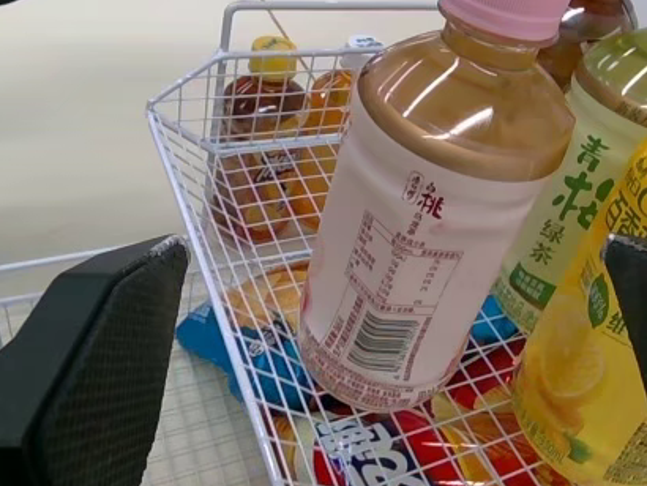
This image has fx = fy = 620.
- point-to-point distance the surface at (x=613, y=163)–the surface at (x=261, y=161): 23.0 cm
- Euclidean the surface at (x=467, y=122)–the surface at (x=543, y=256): 10.5 cm
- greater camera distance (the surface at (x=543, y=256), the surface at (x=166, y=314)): the surface at (x=543, y=256)
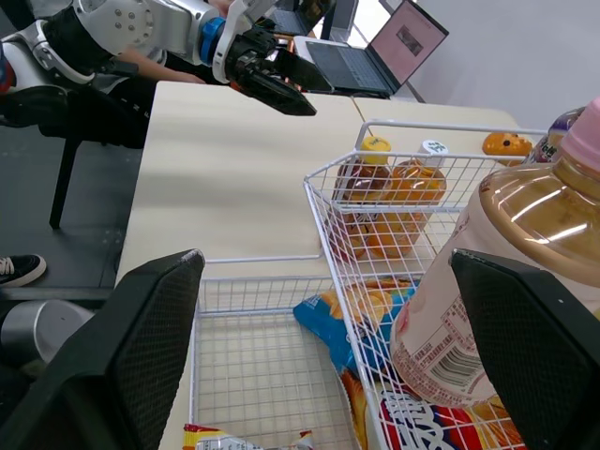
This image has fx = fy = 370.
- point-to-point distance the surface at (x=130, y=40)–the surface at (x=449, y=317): 37.9 cm
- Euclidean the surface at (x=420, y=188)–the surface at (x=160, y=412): 34.9 cm
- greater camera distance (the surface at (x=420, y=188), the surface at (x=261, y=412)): the surface at (x=420, y=188)
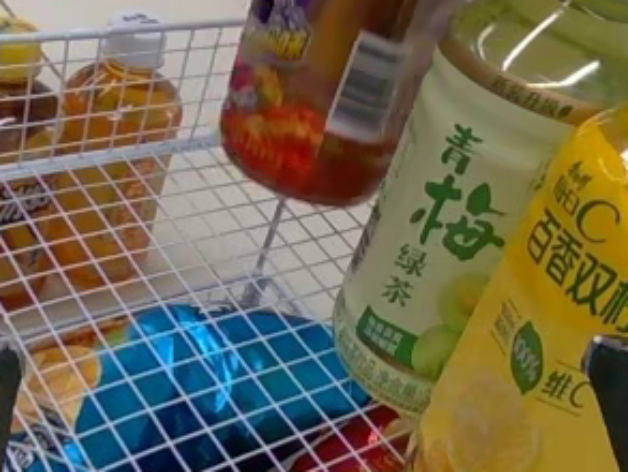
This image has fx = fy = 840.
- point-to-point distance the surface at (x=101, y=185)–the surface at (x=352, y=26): 18.3 cm
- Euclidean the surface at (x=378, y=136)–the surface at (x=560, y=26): 8.1 cm
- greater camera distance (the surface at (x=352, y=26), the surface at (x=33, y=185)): the surface at (x=33, y=185)
